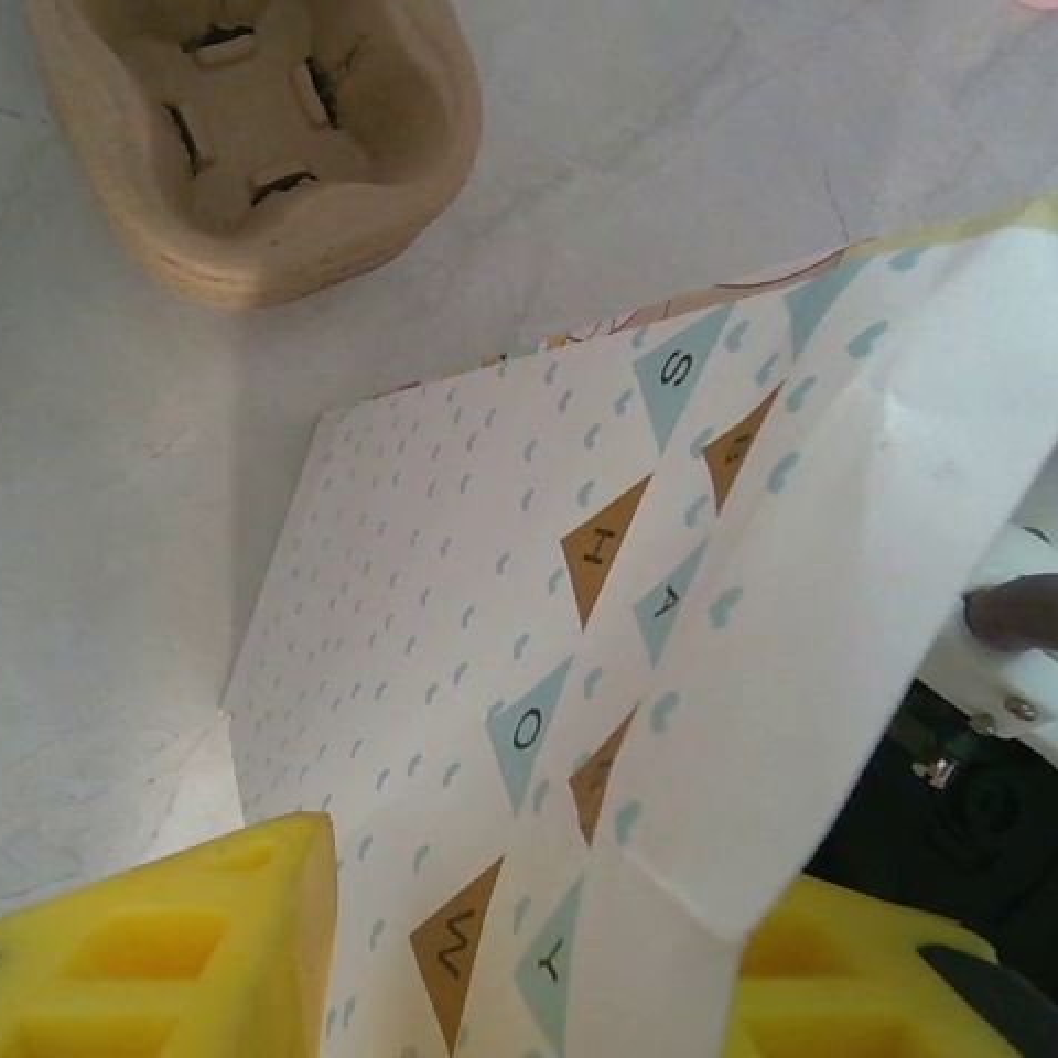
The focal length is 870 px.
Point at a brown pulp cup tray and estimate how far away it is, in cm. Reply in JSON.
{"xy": [267, 144], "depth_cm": 25.8}
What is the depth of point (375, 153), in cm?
26.2
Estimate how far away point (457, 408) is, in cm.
17.8
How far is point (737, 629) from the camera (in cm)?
6.1
